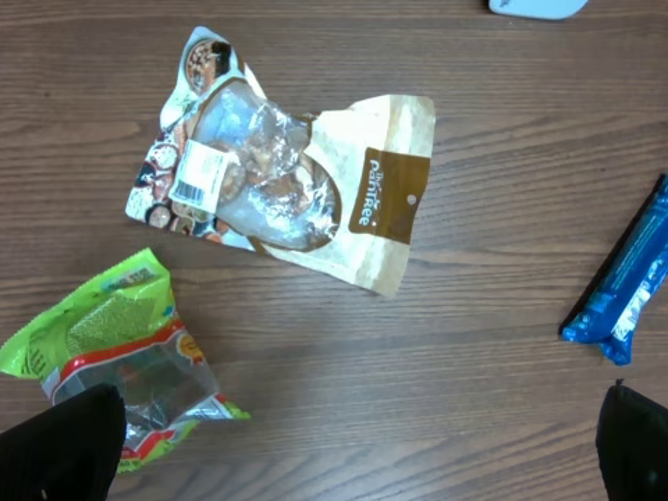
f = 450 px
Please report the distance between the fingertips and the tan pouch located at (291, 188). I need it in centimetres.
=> 27.7 centimetres
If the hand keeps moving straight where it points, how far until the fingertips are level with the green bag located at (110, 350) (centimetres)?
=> 17.4 centimetres
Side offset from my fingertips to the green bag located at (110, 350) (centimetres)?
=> 16.6 centimetres left
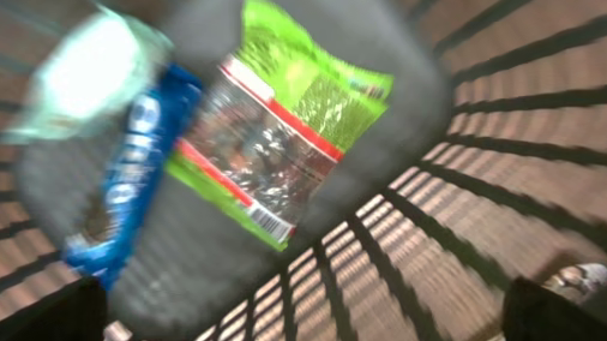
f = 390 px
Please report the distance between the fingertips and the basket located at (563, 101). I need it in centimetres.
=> 19.1 centimetres
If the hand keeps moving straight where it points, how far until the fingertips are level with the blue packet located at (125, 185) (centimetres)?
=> 19.3 centimetres
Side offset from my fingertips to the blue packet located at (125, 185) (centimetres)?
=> 13.5 centimetres left
